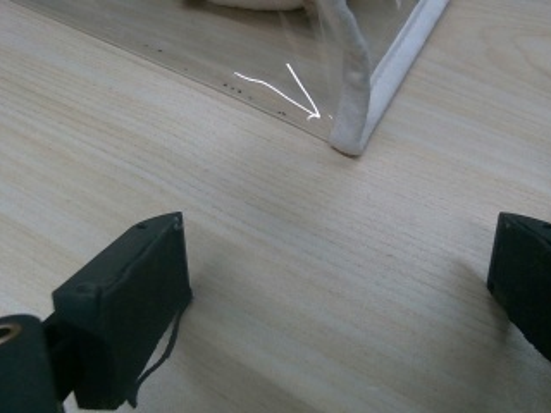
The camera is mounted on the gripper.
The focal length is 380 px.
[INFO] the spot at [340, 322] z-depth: 3.8 inches
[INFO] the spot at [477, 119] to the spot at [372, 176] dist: 1.8 inches
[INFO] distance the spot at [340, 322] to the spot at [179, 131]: 3.2 inches
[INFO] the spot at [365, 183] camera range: 4.6 inches
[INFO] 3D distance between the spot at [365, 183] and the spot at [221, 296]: 2.2 inches
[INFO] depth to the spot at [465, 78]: 5.3 inches
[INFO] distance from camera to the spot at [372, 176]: 4.6 inches
